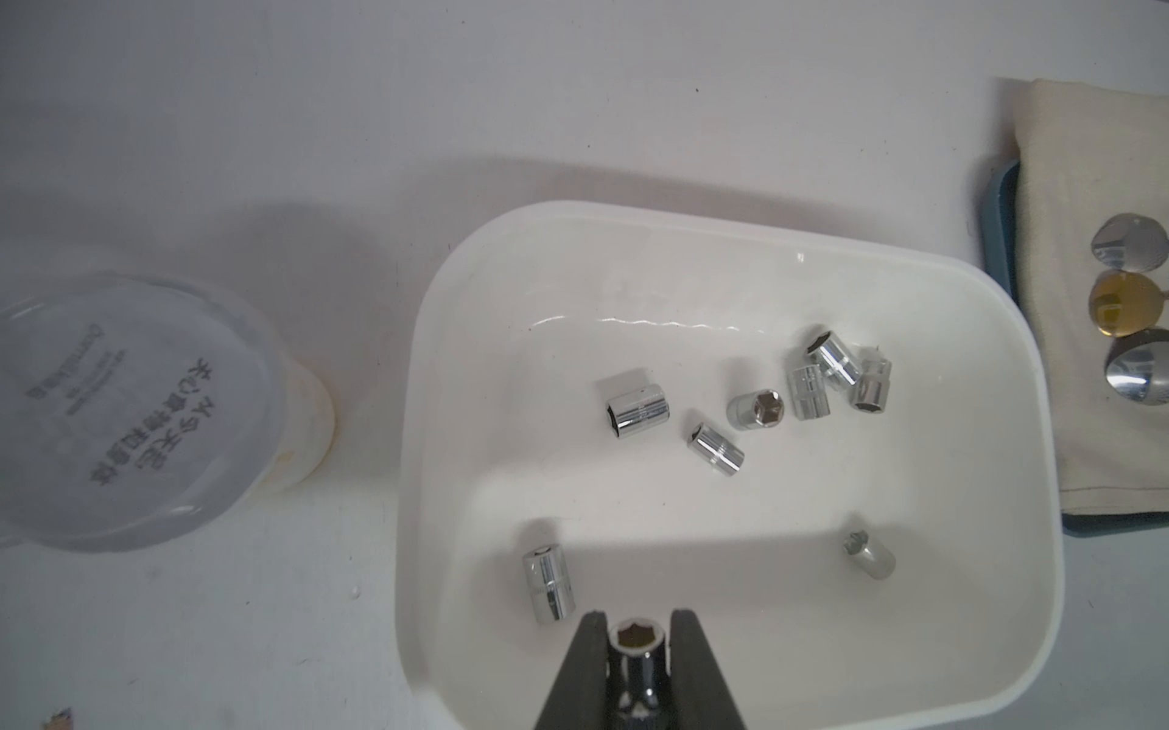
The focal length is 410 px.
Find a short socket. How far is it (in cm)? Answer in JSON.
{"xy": [757, 409], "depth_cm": 19.5}
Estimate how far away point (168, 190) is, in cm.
17.3
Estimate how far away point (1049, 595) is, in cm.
16.3
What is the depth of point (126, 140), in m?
0.17
